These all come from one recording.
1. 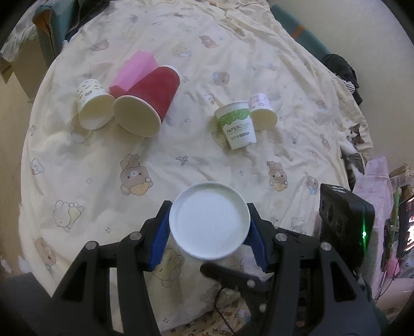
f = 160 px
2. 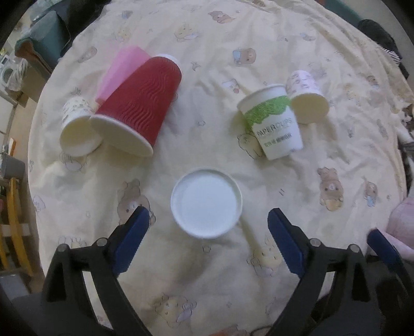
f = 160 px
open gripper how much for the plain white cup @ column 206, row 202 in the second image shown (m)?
0.053 m or so.
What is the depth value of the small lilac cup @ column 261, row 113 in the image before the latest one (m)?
It's roughly 0.318 m from the lens.
